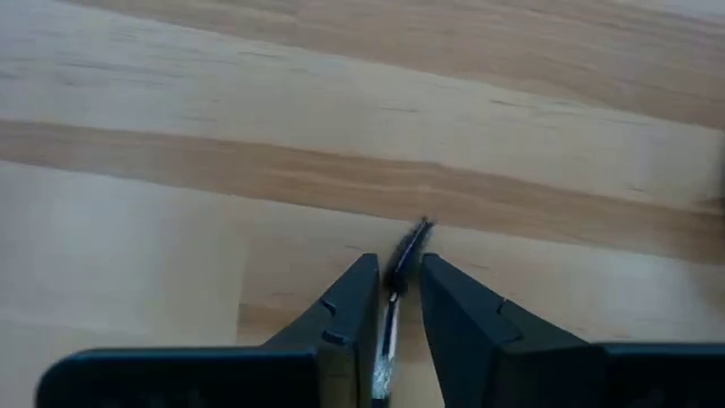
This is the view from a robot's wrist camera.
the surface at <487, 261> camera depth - 11.2 centimetres
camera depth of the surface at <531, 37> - 10.7 centimetres
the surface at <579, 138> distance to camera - 11.2 centimetres
